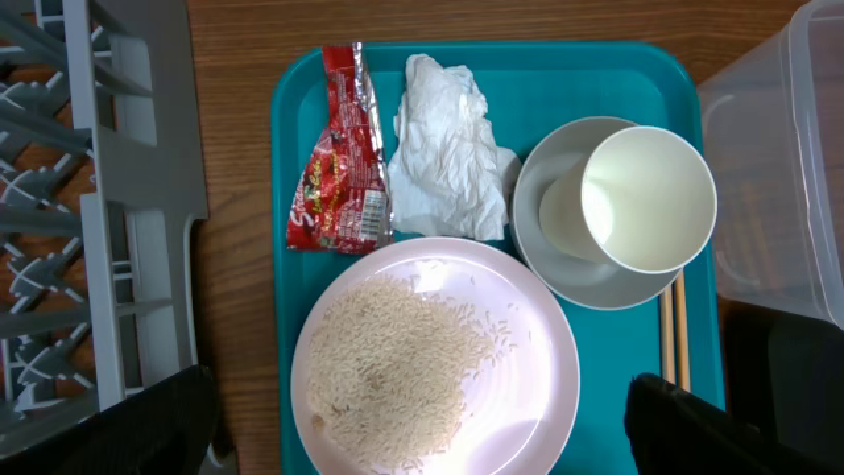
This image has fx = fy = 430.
Poking the white cup so it moves away from the image's vertical centre line: left or right side? left
In a mirror-image copy of the picture, is the white tissue farther left than the white cup? no
